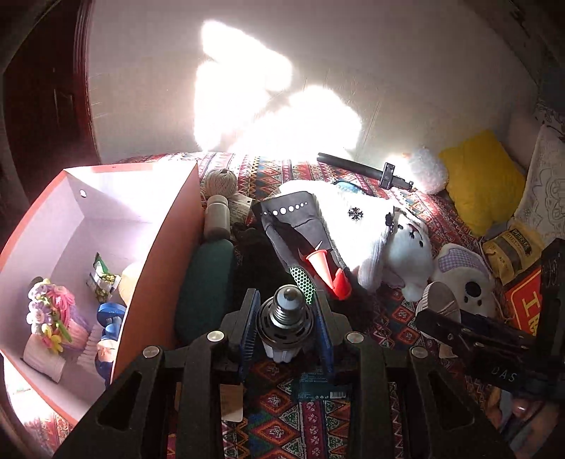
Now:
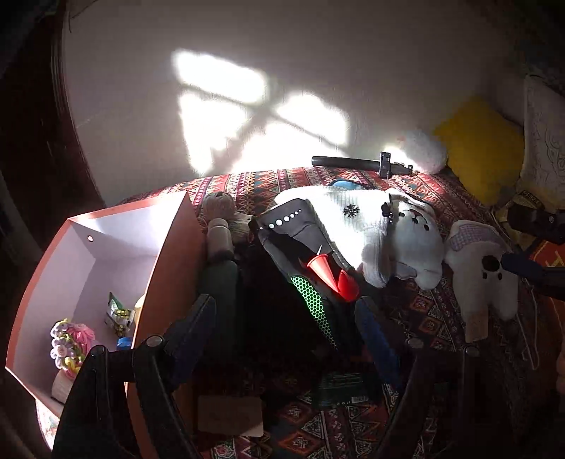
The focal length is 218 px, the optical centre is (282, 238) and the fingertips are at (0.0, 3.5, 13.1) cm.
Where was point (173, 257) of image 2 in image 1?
[173, 228]
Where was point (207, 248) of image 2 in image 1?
[204, 223]
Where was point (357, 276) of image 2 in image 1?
[351, 277]
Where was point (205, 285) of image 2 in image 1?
[198, 261]
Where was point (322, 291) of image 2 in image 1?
[317, 285]
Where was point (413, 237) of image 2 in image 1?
[408, 251]
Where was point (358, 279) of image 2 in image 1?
[352, 280]
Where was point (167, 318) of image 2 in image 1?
[159, 291]
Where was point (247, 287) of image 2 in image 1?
[238, 270]
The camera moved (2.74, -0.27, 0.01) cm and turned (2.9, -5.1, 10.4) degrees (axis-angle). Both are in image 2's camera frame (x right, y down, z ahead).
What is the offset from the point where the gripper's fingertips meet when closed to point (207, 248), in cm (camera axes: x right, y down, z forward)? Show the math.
Same point in image 1: (204, 223)
Lens distortion: small
With the camera's turn undone = (204, 223) rotated by (-2.9, 5.1, -10.4) degrees = (225, 246)
Parallax in x = 225 - 207 = 18 px
Pixels from centre = 225 - 282 = -57 px
Depth = (focal length * move right - pixels from centre * move ahead) / parallax = (218 * 2.74 - (-57) * 0.01) / 18 = (597.32 - (-0.57)) / 18 = 597.89 / 18 = 33.2 cm
Right of the camera ≈ -12.0 cm
Down from the camera ≈ 1.5 cm
Offset = (right, down, depth) - fingertips = (-12.0, 1.5, 33.2) - (0.0, 3.5, 13.1) = (-12.0, -2.0, 20.1) cm
Between the fingers? no
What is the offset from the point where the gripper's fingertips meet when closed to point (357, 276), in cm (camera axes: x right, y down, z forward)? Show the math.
Same point in image 1: (351, 277)
Lens distortion: small
With the camera's turn undone = (351, 277) rotated by (-2.9, 5.1, -10.4) degrees = (381, 274)
Parallax in x = 381 - 357 = 24 px
Pixels from centre = 381 - 282 = 99 px
Depth = (focal length * move right - pixels from centre * move ahead) / parallax = (218 * 2.74 - 99 * 0.01) / 24 = (597.32 - 0.99) / 24 = 596.33 / 24 = 24.8 cm
Right of the camera ≈ 9.0 cm
Down from the camera ≈ 4.5 cm
Offset = (right, down, depth) - fingertips = (9.0, 4.5, 24.8) - (0.0, 3.5, 13.1) = (9.0, 1.0, 11.7) cm
Between the fingers? no
